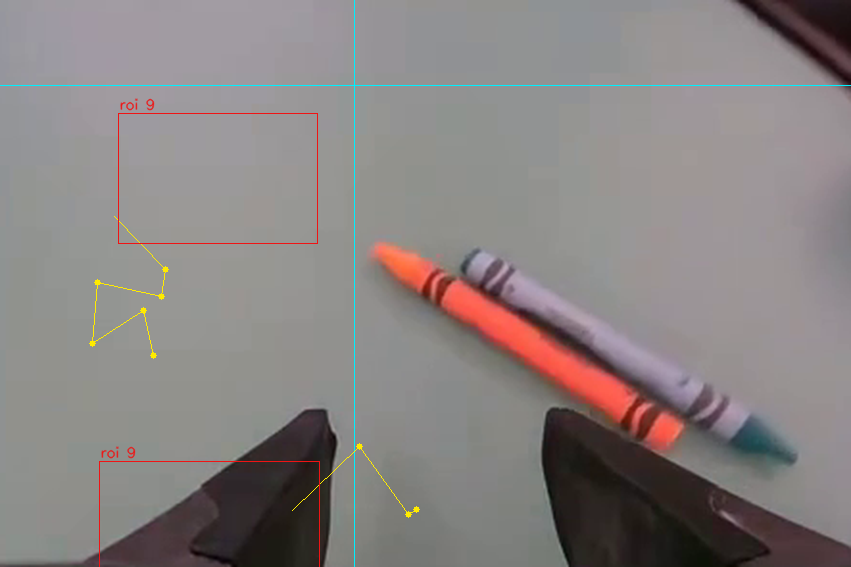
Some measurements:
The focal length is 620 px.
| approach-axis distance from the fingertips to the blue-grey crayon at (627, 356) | 5 cm |
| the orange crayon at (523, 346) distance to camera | 17 cm |
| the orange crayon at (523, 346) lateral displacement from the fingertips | right 3 cm |
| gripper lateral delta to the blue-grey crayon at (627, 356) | right 5 cm |
